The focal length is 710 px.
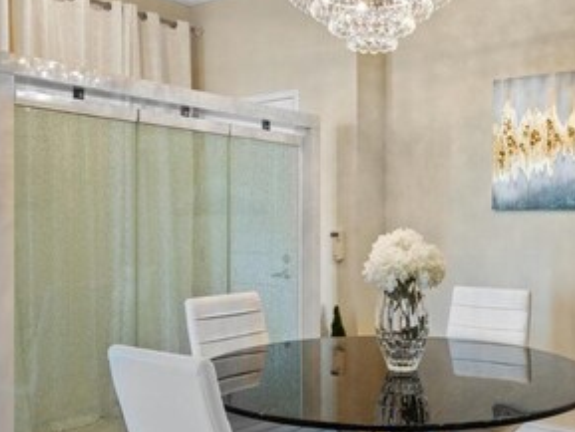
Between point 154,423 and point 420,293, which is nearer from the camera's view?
point 154,423

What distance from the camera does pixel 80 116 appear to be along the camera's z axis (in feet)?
10.1

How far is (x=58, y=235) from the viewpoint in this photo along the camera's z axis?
3.04 m

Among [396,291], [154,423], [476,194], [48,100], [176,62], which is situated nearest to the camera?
[154,423]

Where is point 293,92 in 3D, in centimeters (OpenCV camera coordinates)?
(5, -83, 479)

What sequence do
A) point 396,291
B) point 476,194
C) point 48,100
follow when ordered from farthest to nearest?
point 476,194, point 48,100, point 396,291

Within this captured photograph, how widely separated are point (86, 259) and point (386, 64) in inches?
91.3

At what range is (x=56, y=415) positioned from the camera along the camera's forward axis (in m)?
3.04

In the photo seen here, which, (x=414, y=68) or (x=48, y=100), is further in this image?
(x=414, y=68)

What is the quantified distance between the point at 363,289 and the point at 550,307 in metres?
1.25

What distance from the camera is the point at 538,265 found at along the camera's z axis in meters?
3.76

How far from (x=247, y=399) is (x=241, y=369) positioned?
0.44 meters

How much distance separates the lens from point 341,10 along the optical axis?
9.08 feet

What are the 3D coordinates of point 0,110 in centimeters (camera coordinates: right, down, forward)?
(-104, -39, 275)

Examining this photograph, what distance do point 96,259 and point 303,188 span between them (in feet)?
4.49

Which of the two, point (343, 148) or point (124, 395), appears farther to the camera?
point (343, 148)

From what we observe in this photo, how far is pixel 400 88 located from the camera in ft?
14.5

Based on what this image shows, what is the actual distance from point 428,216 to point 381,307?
79.3 inches

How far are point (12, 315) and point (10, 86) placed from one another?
86 cm

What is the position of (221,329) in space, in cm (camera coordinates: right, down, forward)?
(-27, 49, 308)

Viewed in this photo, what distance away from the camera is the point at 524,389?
210 centimetres

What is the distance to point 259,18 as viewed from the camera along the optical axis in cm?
500

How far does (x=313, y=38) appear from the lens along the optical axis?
15.4 feet
